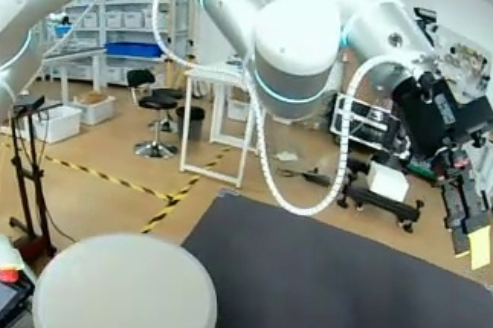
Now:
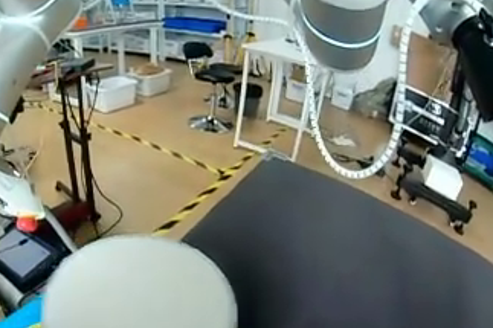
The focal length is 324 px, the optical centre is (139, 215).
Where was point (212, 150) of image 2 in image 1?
[159, 176]
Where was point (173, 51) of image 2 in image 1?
[115, 76]
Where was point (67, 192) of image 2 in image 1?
[22, 228]
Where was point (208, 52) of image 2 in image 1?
[150, 78]
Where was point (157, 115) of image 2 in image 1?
[103, 143]
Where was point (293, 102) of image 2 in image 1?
[236, 122]
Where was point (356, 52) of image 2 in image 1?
[305, 106]
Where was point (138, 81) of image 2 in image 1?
[82, 110]
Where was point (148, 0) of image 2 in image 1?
[90, 27]
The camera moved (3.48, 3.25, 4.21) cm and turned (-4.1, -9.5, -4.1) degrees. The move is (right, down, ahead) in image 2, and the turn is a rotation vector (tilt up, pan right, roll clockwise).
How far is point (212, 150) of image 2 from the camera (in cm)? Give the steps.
Same point in image 1: (159, 176)
Lens distortion: small
With the camera's turn undone = (159, 176) rotated by (4.1, 9.5, 4.1) degrees = (218, 154)
Parallax in x = 218 - 212 = 6 px, too small to triangulate
Estimated depth: about 210.2 cm
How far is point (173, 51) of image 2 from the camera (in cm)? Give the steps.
Same point in image 1: (115, 76)
Lens distortion: too large to triangulate
Estimated depth: about 399.2 cm
